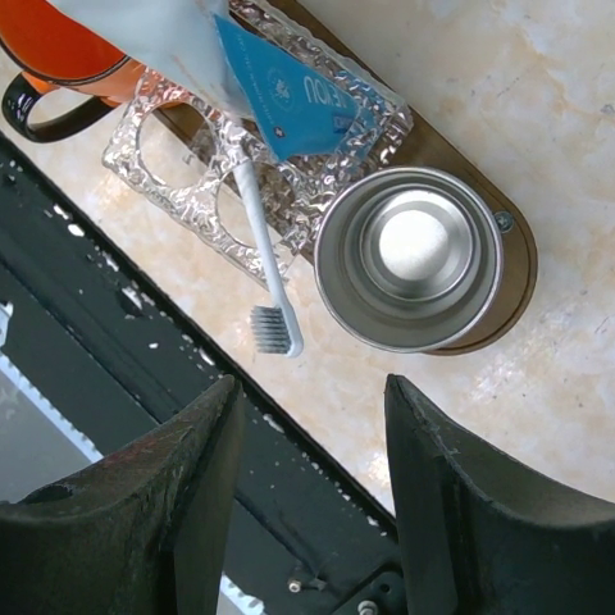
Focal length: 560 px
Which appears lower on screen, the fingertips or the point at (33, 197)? The fingertips.
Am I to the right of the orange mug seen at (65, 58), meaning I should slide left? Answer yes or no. Yes.
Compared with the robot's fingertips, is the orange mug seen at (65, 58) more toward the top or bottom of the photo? Top.
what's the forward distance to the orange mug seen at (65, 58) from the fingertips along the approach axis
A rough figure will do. Around 7 in.
